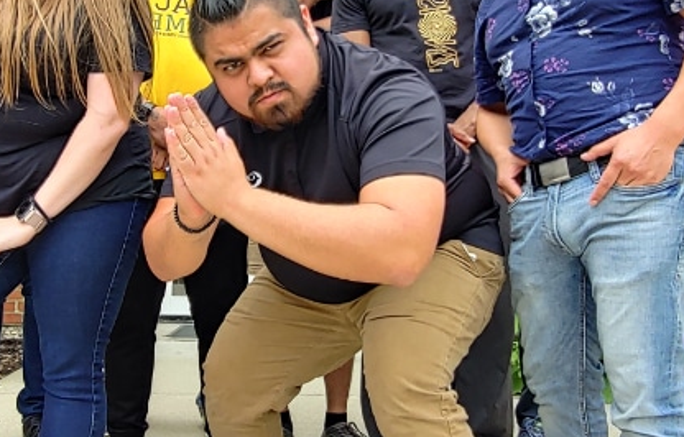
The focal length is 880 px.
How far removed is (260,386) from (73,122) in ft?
2.54

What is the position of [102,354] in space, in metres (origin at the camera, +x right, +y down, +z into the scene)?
(-0.57, 0.32, 2.09)

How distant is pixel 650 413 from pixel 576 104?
65cm

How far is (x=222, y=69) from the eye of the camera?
1.82m

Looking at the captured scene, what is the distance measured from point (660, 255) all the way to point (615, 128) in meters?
0.27

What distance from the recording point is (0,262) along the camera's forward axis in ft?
6.76

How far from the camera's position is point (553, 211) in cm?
189

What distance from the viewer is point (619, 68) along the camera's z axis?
1.84 metres

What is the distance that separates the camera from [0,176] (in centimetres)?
206

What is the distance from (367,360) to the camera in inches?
74.5

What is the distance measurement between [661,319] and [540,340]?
33cm

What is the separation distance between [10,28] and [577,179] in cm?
130

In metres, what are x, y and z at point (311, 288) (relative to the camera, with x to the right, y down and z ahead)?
(-0.07, 0.16, 2.03)

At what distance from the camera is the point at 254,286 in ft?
7.30

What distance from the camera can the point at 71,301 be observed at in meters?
2.04

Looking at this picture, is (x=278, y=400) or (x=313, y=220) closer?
(x=313, y=220)

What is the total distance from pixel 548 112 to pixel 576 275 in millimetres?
375

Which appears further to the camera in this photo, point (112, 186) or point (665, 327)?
point (112, 186)

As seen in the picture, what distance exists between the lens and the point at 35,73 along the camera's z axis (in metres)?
1.99

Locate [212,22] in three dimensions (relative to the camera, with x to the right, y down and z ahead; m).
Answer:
(-0.26, -0.40, 1.78)
